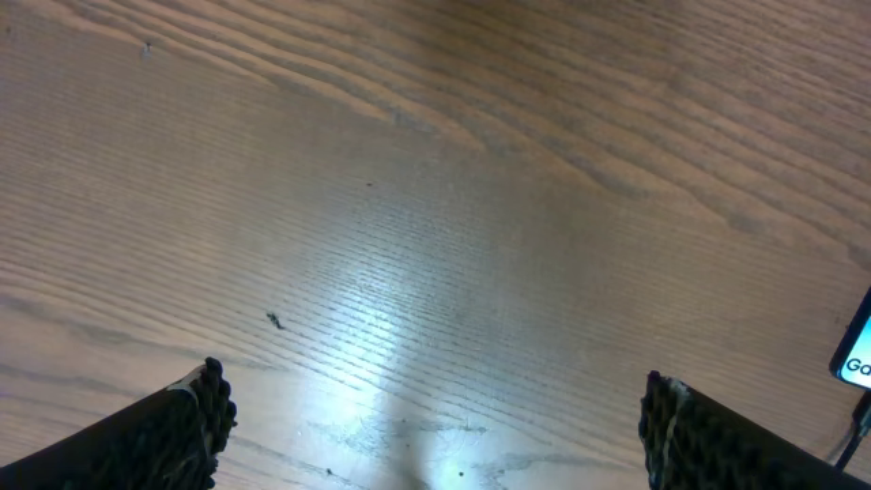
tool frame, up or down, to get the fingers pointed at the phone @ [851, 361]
Down.
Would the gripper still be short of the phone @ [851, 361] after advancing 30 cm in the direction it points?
No.
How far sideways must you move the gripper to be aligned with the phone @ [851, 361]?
Right by 27.2 cm.
